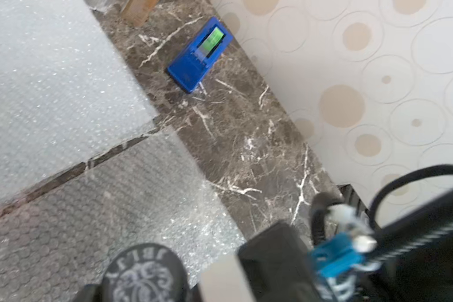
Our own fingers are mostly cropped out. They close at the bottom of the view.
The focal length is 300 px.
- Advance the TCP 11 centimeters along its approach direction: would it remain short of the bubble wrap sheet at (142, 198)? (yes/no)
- yes
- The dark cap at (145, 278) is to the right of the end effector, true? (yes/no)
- no
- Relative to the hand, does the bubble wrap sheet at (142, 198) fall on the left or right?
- Left, judging by the image.
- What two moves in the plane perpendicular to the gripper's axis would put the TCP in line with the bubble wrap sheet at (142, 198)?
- Move the gripper 6.7 centimeters left and 16.6 centimeters down.
